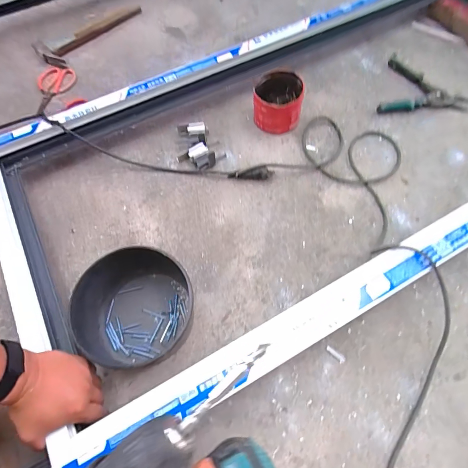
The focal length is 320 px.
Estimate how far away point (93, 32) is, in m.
0.980
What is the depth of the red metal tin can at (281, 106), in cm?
72.5
